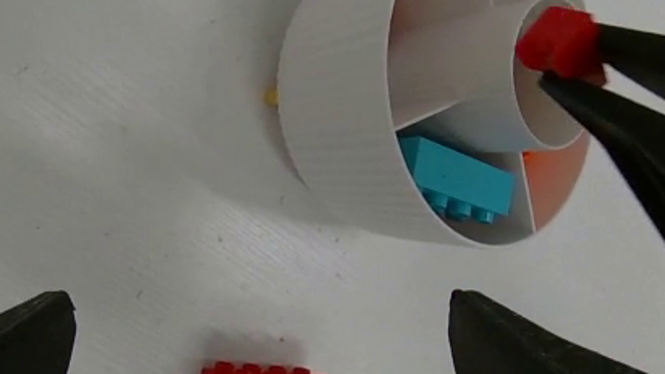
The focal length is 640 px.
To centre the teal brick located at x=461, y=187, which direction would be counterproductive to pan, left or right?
left

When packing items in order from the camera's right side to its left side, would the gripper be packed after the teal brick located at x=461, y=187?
yes

